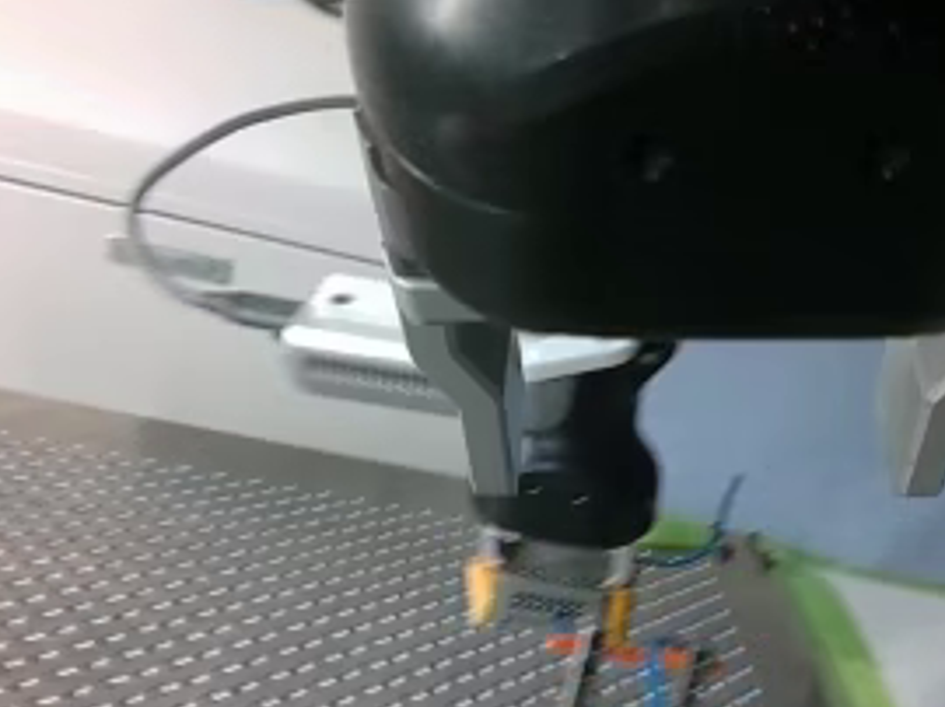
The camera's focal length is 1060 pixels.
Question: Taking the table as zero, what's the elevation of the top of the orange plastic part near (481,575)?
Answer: It reaches 3 in.

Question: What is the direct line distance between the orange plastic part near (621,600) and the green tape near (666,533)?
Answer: Approximately 11 in.

